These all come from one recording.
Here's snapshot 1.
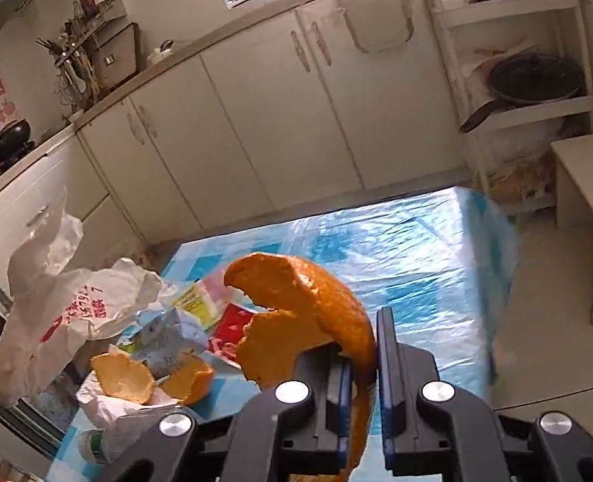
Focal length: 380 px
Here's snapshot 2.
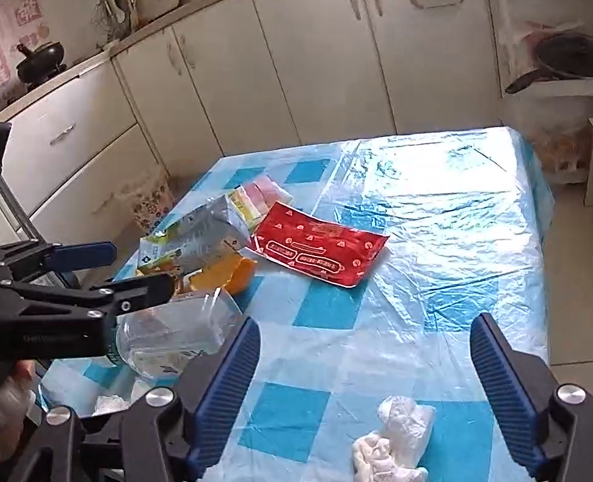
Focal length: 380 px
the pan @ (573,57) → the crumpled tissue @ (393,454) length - 1.033 metres
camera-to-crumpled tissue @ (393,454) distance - 0.181 metres
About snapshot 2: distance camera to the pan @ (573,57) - 0.698 metres
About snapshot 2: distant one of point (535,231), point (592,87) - point (592,87)
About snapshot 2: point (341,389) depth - 0.246 metres
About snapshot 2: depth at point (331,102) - 1.228 metres
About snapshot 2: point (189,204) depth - 0.567 metres
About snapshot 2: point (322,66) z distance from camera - 1.150 metres
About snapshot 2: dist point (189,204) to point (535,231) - 0.474 metres
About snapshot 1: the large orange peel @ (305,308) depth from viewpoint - 0.106 metres
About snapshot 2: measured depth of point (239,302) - 0.359 metres
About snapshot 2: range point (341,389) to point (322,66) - 1.131 metres
